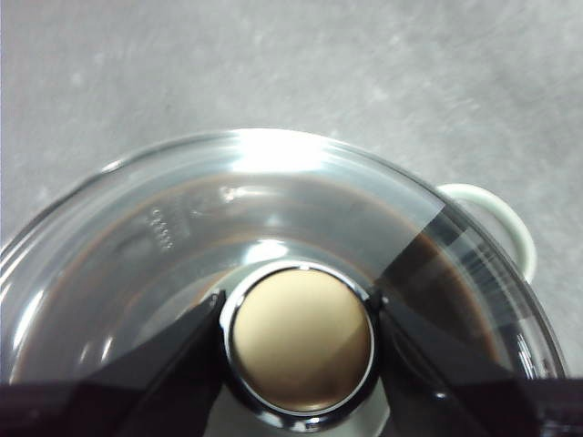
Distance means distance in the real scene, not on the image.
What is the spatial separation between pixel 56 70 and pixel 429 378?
1.395ft

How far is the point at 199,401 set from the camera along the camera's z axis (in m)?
0.101

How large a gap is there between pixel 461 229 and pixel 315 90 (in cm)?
27.2

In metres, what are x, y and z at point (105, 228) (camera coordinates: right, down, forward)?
(-0.080, 0.004, 0.172)

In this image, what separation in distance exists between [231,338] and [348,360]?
1.17 inches

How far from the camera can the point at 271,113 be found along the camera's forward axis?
0.394 metres

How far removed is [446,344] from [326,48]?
41.1 centimetres

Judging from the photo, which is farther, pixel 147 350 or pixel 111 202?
pixel 111 202

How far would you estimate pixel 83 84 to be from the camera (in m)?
0.381

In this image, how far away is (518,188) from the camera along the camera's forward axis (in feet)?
1.283

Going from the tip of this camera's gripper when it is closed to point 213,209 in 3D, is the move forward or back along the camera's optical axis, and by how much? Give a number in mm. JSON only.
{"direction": "forward", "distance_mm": 55}

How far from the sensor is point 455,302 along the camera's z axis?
0.593 feet

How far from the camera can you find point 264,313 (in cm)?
10.6

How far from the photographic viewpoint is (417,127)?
0.410m

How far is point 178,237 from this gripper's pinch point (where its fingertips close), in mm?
79

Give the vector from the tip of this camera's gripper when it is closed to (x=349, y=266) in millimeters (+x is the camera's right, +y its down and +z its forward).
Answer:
(24, -5, 60)

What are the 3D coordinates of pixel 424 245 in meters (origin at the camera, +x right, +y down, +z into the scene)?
(0.056, 0.012, 0.185)

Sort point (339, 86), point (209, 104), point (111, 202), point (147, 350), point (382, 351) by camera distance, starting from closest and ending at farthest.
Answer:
point (147, 350) → point (382, 351) → point (111, 202) → point (209, 104) → point (339, 86)

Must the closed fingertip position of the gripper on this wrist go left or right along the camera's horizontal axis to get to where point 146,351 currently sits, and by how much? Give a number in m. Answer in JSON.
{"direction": "left", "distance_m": 0.033}

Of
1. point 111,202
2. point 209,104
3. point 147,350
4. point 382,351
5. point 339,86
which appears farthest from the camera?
point 339,86

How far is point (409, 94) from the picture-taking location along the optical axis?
1.407 feet

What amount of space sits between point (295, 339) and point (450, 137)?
0.358 m

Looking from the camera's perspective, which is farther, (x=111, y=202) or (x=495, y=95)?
(x=495, y=95)

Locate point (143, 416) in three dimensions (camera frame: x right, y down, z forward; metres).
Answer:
(-0.028, 0.035, 0.074)

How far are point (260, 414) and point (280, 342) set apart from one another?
0.017m

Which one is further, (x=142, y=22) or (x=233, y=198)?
(x=142, y=22)

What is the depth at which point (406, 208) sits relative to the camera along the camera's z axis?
0.609 ft
